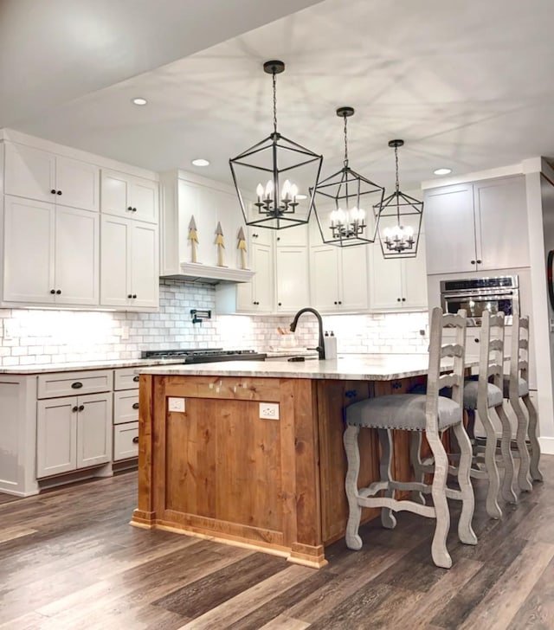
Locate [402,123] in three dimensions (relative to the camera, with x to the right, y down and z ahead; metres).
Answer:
(0.93, -1.41, 4.19)

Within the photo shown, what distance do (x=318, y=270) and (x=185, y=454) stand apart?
3988 mm

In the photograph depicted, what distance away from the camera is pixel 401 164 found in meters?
5.18

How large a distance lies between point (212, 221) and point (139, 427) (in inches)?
115

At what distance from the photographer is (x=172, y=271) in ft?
17.4

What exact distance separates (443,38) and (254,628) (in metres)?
2.93

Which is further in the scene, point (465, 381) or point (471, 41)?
point (465, 381)

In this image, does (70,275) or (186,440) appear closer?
(186,440)

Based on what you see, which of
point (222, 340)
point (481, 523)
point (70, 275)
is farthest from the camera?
point (222, 340)

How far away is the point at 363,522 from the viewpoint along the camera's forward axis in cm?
306

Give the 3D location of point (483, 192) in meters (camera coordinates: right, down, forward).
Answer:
(1.97, -1.17, 5.45)

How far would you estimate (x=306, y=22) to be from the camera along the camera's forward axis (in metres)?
2.87

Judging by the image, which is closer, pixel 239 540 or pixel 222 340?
pixel 239 540

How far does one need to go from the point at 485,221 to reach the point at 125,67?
12.5 feet

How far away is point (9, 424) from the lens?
400cm

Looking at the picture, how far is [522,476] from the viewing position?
12.0 feet

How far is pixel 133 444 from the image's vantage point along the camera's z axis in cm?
459

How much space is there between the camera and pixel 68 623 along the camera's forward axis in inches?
80.0

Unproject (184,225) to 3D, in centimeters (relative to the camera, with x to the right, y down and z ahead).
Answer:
(-87, -84, 536)

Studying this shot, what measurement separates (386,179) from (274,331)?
2477 mm

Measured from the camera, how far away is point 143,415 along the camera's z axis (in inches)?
125

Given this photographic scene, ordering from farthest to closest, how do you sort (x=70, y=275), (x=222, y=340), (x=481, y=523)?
1. (x=222, y=340)
2. (x=70, y=275)
3. (x=481, y=523)

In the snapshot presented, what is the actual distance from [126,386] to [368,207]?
3358 millimetres
